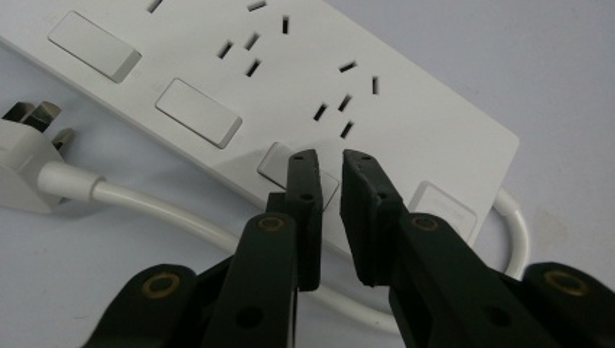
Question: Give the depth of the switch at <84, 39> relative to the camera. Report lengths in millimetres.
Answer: 113

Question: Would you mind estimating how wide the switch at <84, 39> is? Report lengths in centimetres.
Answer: 1.3

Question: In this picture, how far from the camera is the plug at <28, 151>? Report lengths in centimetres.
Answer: 10.0

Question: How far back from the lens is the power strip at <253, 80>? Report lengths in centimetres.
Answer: 12.3

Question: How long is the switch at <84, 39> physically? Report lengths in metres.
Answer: 0.029

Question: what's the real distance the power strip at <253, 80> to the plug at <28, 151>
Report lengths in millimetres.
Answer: 78

